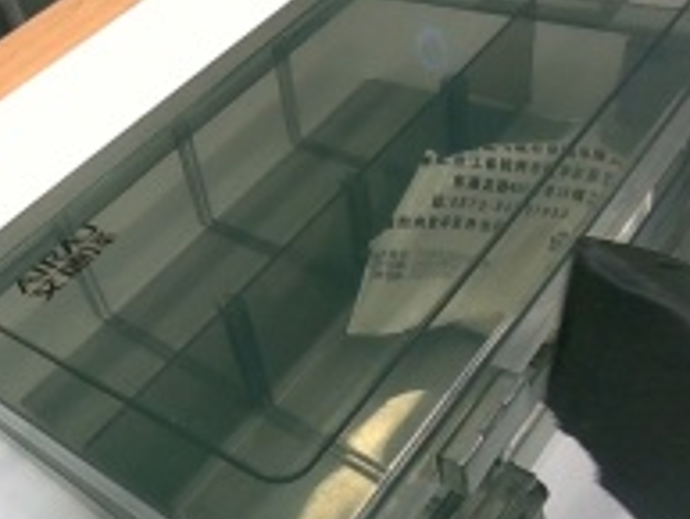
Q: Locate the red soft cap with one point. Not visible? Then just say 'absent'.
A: absent
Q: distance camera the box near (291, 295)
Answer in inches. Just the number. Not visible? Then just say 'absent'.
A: 7.6
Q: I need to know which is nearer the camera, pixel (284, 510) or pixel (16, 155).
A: pixel (284, 510)
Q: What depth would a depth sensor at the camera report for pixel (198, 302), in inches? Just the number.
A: 9.1
